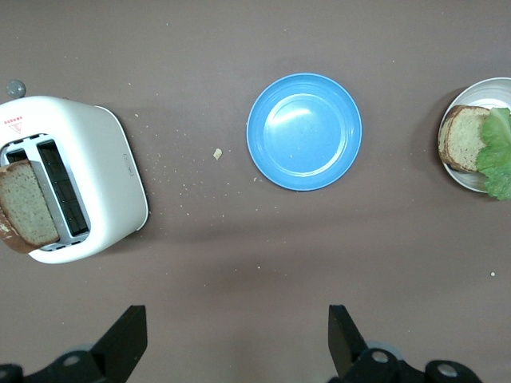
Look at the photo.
From the tips of the fingers, how far forward along the approach axis is the toaster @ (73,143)? I need it in centimetres. Round it.
About 24 centimetres
From the tips of the fingers, how far forward along the approach axis is the blue plate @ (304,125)? I need it in centimetres. Round it.
About 39 centimetres
Is the toaster right of the gripper or left of it?
Left
Determine the lateral and vertical displacement of the end effector required to align it with the blue plate in the gripper's own frame. I need it in centimetres. Round it.
Right 9 centimetres, then up 15 centimetres
